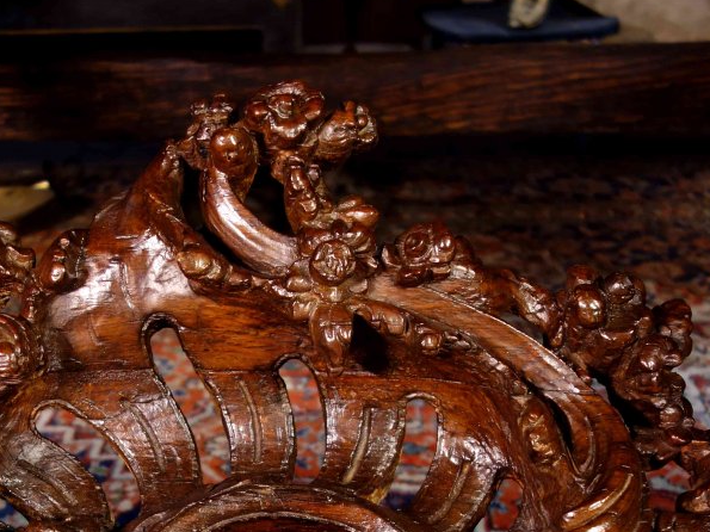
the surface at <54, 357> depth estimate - 1.2 m
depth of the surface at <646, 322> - 1.2 m
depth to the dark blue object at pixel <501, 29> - 3.2 m
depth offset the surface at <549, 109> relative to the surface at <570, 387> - 1.5 m
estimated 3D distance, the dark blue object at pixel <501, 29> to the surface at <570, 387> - 2.2 m
